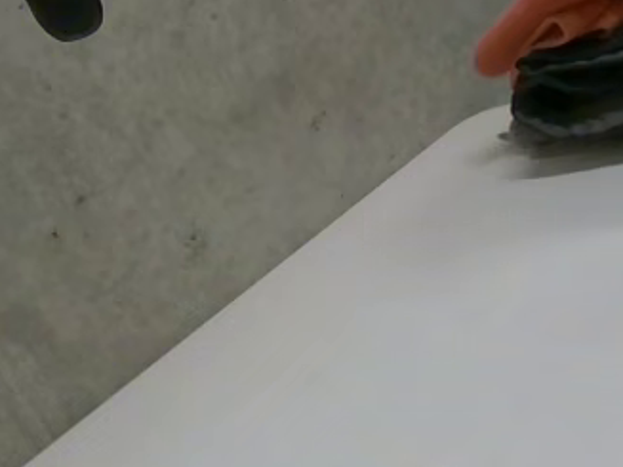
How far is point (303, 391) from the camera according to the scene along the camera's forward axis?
0.52m

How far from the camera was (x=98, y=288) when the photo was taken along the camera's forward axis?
2.321 feet

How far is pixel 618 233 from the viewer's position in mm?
491

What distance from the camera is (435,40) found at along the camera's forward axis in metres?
0.98

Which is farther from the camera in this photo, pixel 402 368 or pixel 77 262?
pixel 77 262

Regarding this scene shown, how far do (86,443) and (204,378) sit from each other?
0.11 meters

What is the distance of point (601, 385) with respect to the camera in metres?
0.36

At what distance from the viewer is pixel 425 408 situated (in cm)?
42.3

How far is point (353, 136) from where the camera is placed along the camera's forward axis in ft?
2.92

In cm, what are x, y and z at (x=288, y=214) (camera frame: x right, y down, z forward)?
(-2.4, -2.2, 83.2)

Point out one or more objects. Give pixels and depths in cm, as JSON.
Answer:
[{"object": "dark folded garment", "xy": [604, 86], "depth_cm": 55.6}, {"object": "grey wall", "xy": [35, 256], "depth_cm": 67.6}]

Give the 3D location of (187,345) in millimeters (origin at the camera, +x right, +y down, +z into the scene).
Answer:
(-117, 106, 730)

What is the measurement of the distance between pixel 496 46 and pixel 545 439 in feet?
1.26

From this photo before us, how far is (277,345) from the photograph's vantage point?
2.009ft

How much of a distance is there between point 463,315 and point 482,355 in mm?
60

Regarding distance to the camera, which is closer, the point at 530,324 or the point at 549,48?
the point at 530,324

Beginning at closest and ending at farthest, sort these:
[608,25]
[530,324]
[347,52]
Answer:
[530,324]
[608,25]
[347,52]

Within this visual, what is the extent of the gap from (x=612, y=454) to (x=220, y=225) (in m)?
0.52
